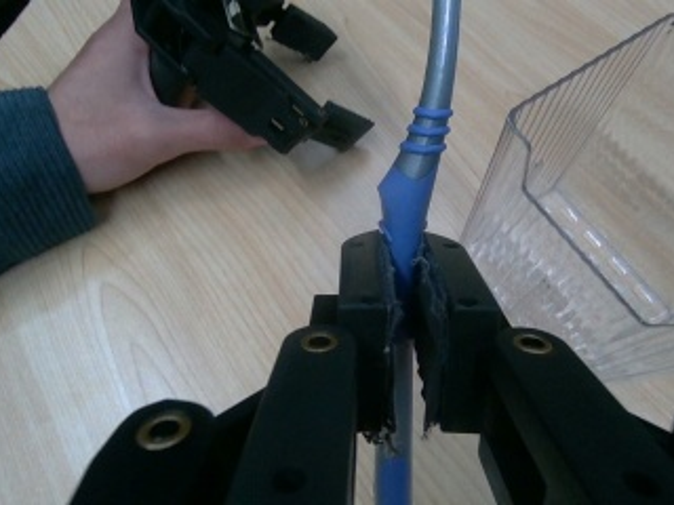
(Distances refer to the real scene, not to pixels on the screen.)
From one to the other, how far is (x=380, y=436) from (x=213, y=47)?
183 mm

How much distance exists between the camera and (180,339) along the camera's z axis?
23.8 cm

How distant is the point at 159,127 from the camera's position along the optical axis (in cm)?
23.4

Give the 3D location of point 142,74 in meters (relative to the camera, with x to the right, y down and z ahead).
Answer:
(-0.100, -0.092, 0.238)

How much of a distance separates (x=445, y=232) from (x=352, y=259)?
0.590ft

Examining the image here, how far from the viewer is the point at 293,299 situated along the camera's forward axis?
0.247 m

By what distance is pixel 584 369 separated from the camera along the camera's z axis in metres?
0.064

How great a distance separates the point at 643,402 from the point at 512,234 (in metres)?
0.116

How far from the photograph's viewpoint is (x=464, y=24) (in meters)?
0.338

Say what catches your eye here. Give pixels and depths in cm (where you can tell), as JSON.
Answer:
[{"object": "blue-and-grey toothbrush", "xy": [420, 148], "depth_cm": 9.2}, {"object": "clear ribbed plastic bin", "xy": [643, 198]}]

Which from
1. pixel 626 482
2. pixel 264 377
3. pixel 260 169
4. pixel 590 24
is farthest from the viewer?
pixel 590 24

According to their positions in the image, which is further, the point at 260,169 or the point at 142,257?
the point at 260,169

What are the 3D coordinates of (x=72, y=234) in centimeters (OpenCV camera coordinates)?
(-14.5, -1.0, 25.6)

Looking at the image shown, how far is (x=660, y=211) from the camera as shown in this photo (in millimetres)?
232

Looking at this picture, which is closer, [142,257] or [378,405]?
[378,405]

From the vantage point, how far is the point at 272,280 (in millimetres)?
252

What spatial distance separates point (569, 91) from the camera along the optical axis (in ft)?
0.577

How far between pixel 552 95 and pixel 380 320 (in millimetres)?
139
